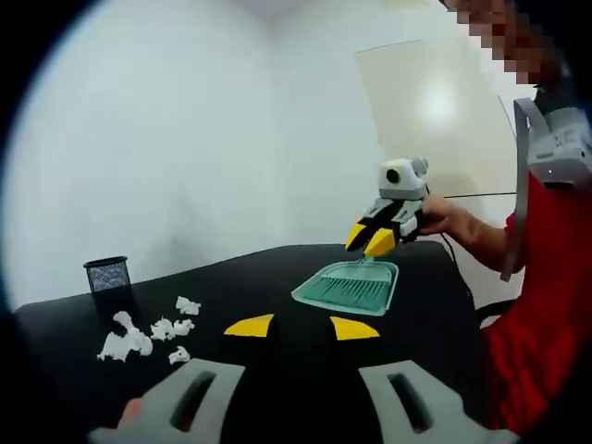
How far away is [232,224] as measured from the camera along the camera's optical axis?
0.727m

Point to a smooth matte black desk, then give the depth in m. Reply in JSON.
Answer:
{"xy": [277, 277], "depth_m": 0.402}

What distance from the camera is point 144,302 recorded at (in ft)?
0.853

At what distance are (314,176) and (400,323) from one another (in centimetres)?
74.0

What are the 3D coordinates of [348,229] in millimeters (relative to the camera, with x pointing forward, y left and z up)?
(778, -187, -9)

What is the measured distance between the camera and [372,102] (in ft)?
2.111

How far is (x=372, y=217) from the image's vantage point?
28.8 cm

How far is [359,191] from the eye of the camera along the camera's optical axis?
2.414 feet

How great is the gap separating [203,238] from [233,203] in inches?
7.61

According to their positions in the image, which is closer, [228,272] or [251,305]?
[251,305]

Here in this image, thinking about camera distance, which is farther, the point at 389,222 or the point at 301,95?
the point at 301,95

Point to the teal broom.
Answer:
(354, 290)

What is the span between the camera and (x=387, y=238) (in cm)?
23.7

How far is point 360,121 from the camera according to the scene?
68.7 centimetres

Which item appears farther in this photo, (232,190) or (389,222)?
(232,190)

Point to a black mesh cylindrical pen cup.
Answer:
[108, 276]

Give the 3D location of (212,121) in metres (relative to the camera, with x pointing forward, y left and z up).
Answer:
(0.628, 0.353, 0.418)

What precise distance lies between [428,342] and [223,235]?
2.294ft

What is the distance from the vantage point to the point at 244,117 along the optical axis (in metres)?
0.771

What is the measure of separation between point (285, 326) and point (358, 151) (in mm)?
703
